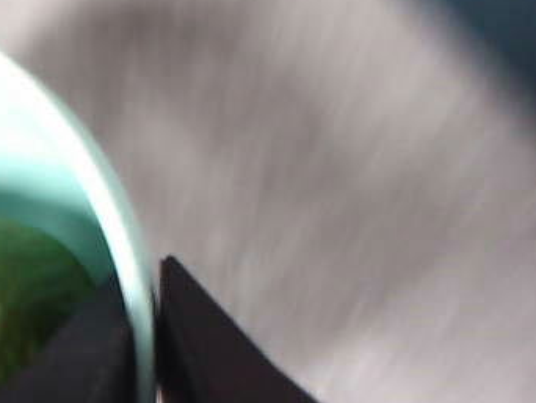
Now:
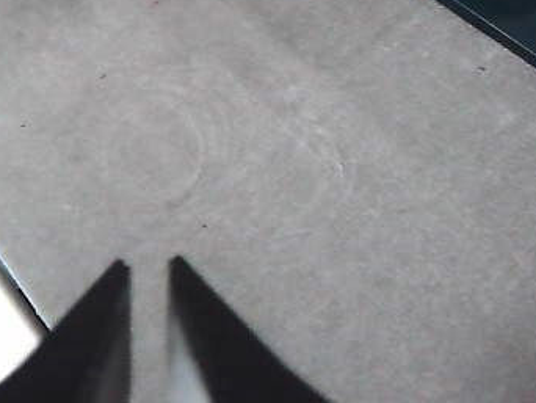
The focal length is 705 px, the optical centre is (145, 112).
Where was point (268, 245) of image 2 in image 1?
out of view
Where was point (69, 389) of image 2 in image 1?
on the gripper
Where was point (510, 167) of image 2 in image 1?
out of view
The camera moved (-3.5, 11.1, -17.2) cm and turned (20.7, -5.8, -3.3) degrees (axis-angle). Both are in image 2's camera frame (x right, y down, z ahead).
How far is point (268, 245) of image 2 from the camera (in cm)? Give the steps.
In image 1: out of view, so can't triangulate
Depth ≈ 31.5 cm
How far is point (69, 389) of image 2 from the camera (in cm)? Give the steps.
In image 1: it moves with the camera, so can't triangulate
Depth ≈ 8.0 cm
